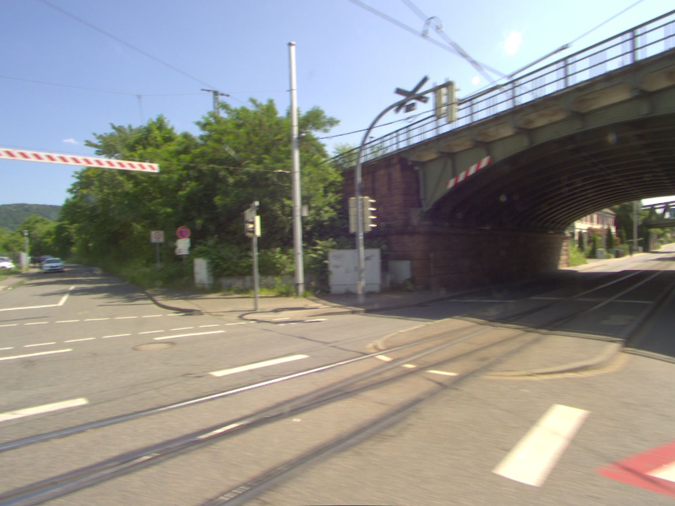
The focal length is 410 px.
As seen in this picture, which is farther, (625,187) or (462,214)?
(625,187)

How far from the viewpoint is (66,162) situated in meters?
11.6

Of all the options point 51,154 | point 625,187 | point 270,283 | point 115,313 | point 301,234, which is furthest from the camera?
point 625,187

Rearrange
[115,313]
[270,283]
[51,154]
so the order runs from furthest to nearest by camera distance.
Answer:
[270,283] → [115,313] → [51,154]

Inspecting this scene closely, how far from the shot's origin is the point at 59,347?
26.9 feet

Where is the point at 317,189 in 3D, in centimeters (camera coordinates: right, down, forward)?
(-101, -314, 2144)

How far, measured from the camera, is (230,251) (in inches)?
694

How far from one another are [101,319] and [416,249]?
11772 mm

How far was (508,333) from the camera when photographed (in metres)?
7.52

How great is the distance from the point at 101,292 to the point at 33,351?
12481mm

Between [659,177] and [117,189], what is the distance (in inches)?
1488

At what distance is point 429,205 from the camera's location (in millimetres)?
17835

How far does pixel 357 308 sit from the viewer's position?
13.0m

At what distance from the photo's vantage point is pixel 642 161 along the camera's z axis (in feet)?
56.7

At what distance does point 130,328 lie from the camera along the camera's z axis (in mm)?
10419

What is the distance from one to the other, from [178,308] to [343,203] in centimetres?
1085

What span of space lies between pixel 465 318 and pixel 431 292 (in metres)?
7.82

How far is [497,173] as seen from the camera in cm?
1656

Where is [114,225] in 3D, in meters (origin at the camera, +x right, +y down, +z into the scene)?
(-20.22, -2.36, 38.20)

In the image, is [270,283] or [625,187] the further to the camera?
[625,187]

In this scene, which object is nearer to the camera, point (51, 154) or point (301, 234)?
point (51, 154)

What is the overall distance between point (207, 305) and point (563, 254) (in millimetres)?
31025

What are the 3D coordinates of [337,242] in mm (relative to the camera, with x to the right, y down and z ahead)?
(17, -499, 19841)
